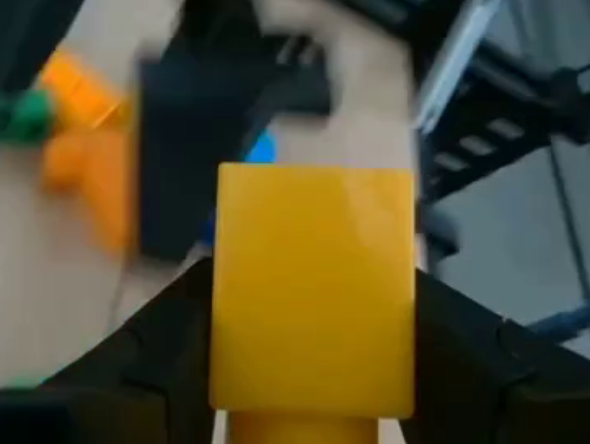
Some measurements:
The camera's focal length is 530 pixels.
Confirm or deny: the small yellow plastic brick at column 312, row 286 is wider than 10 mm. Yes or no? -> yes
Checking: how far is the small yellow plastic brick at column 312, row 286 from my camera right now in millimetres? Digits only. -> 81
